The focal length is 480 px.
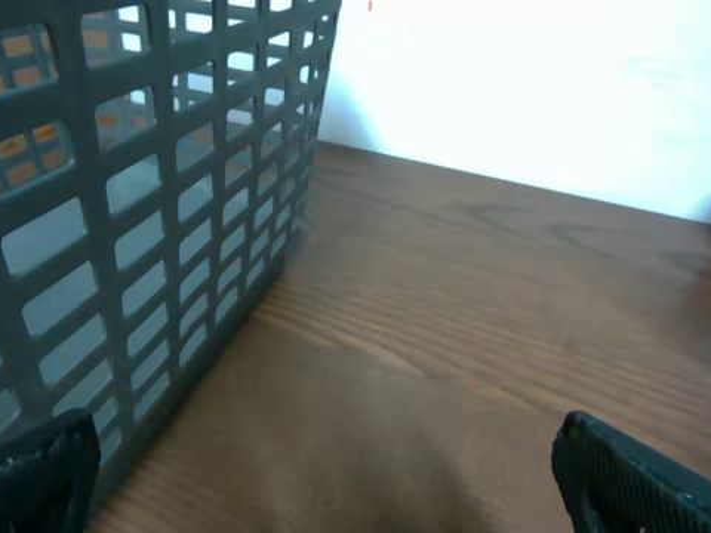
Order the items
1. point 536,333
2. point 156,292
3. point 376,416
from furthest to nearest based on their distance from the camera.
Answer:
point 536,333 → point 376,416 → point 156,292

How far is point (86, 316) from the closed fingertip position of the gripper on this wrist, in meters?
0.102

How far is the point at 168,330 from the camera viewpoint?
215 millimetres

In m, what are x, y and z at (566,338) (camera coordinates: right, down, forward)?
(0.160, 0.055, 0.377)

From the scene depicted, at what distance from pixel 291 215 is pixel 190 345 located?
12.9 centimetres

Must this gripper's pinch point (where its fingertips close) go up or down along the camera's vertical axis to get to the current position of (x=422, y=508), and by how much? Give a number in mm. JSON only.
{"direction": "down", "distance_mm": 92}

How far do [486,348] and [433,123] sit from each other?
33.5 cm

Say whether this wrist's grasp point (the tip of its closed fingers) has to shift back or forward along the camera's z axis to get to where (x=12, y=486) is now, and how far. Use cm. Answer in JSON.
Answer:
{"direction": "back", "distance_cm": 2.5}

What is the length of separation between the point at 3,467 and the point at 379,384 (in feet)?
0.860

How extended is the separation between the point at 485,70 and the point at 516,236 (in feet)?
0.641

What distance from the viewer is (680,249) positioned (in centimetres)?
51.0

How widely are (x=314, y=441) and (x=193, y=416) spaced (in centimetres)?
7.3

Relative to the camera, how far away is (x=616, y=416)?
0.319 m

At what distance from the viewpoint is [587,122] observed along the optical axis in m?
0.544

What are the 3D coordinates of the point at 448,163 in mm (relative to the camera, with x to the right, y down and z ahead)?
(116, -130, 620)

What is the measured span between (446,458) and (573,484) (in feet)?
0.654

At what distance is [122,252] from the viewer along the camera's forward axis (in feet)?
0.568

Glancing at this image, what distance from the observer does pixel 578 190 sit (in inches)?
23.14

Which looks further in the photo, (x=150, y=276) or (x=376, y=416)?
(x=376, y=416)

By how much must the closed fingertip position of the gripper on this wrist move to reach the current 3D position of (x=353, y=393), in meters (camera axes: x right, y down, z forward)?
(0.005, 0.047, 0.213)

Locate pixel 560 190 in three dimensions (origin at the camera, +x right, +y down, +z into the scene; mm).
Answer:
(245, -92, 595)

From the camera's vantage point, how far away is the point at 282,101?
257 millimetres

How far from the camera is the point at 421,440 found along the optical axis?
0.939ft

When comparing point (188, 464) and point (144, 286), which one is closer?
point (144, 286)

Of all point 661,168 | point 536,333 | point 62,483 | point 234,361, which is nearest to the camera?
point 62,483

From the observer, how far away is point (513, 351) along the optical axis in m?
0.357
